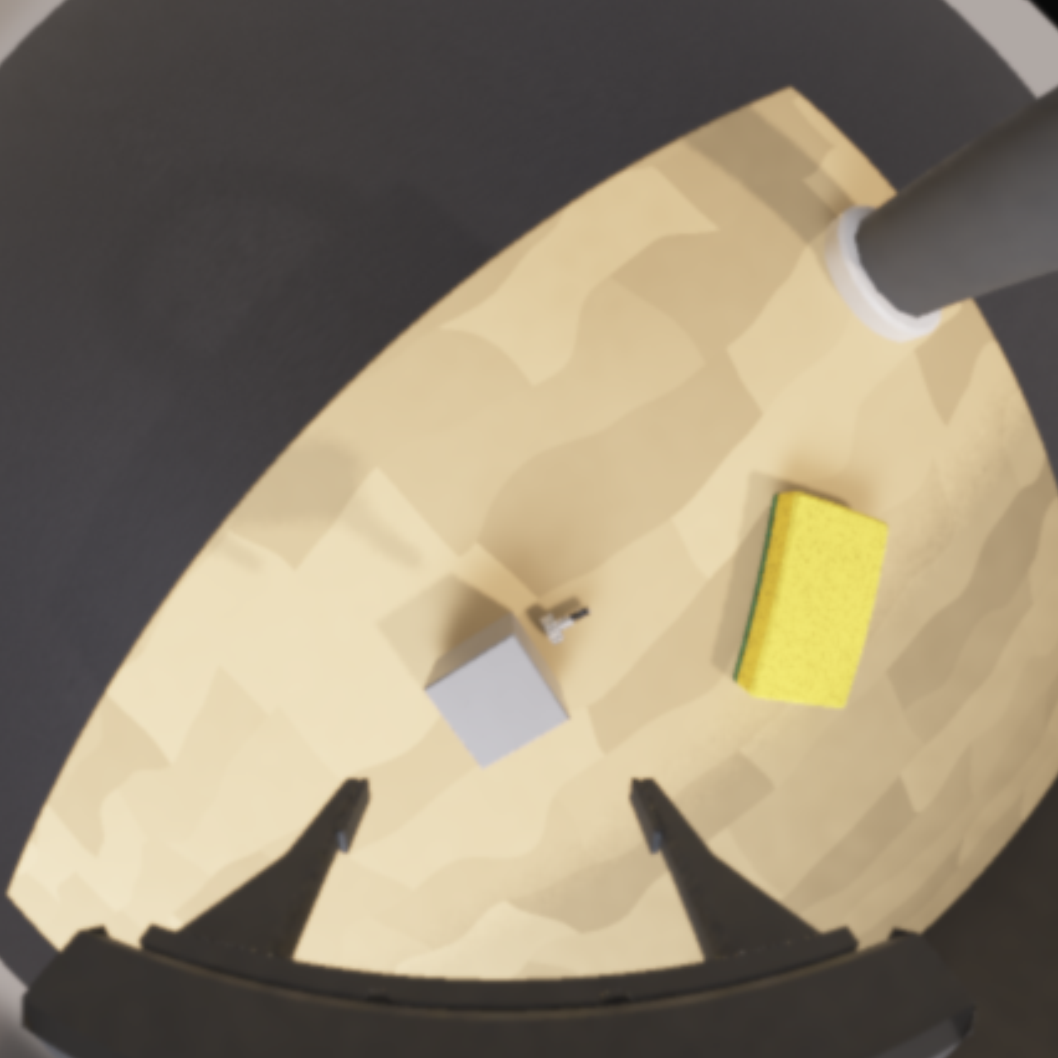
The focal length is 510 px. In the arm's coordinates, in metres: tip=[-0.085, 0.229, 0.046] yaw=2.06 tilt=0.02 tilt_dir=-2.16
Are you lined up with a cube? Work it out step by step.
Cube: pixel (497, 691)
Going straight down, the gripper lands at: (501, 697)
Offset right in the picture ≈ -0.001 m
Offset up in the picture ≈ 0.002 m
Picture right, in the arm's axes = (cos(yaw), sin(yaw)) = (cos(2.06), sin(2.06)) = (-0.470, 0.883)
Picture up, in the arm's axes = (-sin(yaw), cos(yaw)) = (-0.883, -0.470)
Move = offset right * picture right + offset up * picture up = -0.001 * (-0.470, 0.883) + 0.002 * (-0.883, -0.470) = (-0.001, -0.002) m
Target = tip + move = (-0.085, 0.229) + (-0.001, -0.002) = (-0.086, 0.227) m
Length of the move = sqrt((-0.001)^2 + (-0.002)^2) = 0.002 m
Lined up (within 0.02 m)? 0.002 < 0.02, so yes
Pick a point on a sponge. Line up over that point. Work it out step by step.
Sponge: pixel (810, 602)
Going straight down, the gripper lands at: (501, 697)
Offset right in the picture ≈ 0.155 m
Offset up in the picture ≈ 0.036 m
Picture right, in the arm's axes = (cos(yaw), sin(yaw)) = (cos(2.06), sin(2.06)) = (-0.470, 0.883)
Picture up, in the arm's axes = (-sin(yaw), cos(yaw)) = (-0.883, -0.470)
Move = offset right * picture right + offset up * picture up = 0.155 * (-0.470, 0.883) + 0.036 * (-0.883, -0.470) = (-0.105, 0.120) m
Target = tip + move = (-0.085, 0.229) + (-0.105, 0.120) = (-0.190, 0.349) m
Length of the move = sqrt((-0.105)^2 + 0.120^2) = 0.159 m
Lined up to begin with (within 0.02 m)? 0.159 >= 0.02, so no
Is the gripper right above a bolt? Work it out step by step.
Bolt: pixel (562, 624)
Going straight down, the gripper lands at: (501, 697)
Offset right in the picture ≈ 0.029 m
Offset up in the picture ≈ 0.022 m
Picture right, in the arm's axes = (cos(yaw), sin(yaw)) = (cos(2.06), sin(2.06)) = (-0.470, 0.883)
Picture up, in the arm's axes = (-sin(yaw), cos(yaw)) = (-0.883, -0.470)
Move = offset right * picture right + offset up * picture up = 0.029 * (-0.470, 0.883) + 0.022 * (-0.883, -0.470) = (-0.033, 0.015) m
Target = tip + move = (-0.085, 0.229) + (-0.033, 0.015) = (-0.118, 0.244) m
Length of the move = sqrt((-0.033)^2 + 0.015^2) = 0.036 m
Lined up (within 0.02 m)? 0.036 >= 0.02, so no
